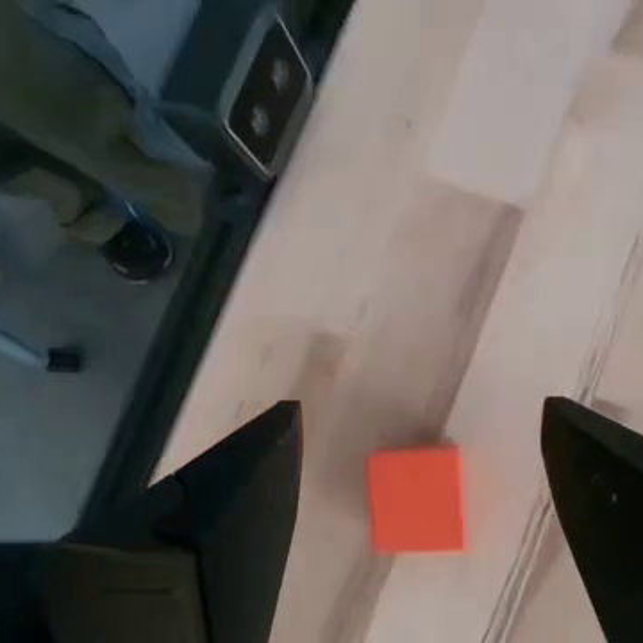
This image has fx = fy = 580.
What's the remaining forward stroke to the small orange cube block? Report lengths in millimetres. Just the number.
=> 54
